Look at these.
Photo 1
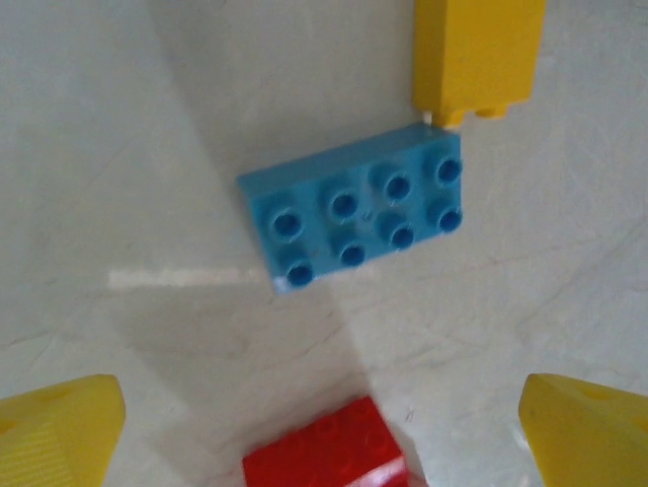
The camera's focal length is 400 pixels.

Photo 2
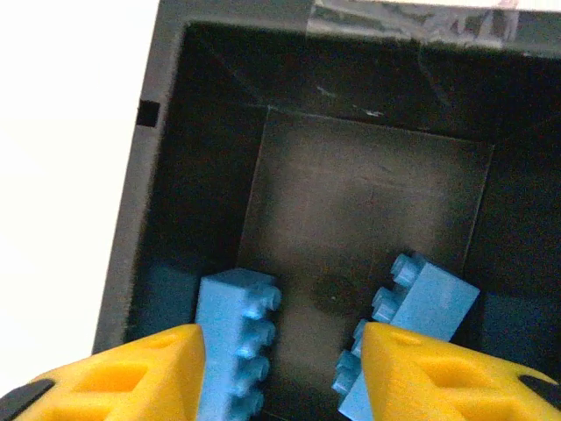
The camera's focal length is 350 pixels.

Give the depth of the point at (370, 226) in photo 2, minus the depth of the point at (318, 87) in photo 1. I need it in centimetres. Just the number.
3.8
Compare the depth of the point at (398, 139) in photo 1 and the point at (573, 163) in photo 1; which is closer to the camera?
point at (398, 139) in photo 1
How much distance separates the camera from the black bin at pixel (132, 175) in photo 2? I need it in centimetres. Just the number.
9.4
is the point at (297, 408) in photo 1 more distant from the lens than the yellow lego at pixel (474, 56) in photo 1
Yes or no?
yes
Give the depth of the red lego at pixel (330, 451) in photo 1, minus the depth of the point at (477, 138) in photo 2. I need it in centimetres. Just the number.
2.7
